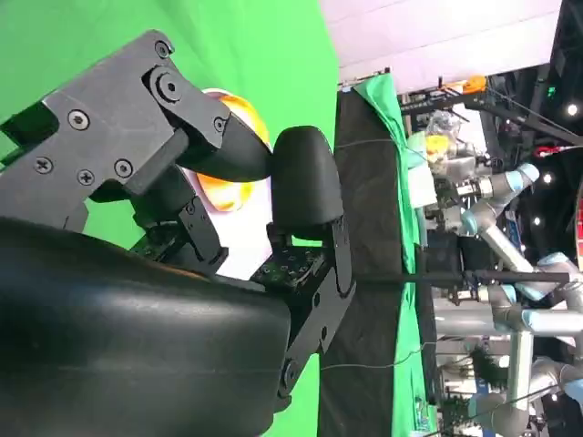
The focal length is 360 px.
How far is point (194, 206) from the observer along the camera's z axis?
13.7 cm

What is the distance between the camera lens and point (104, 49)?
275 millimetres

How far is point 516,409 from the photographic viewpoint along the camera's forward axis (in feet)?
3.504

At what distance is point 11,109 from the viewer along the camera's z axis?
0.213 m

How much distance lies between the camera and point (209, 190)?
0.379 meters

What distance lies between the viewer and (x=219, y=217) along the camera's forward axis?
1.320ft
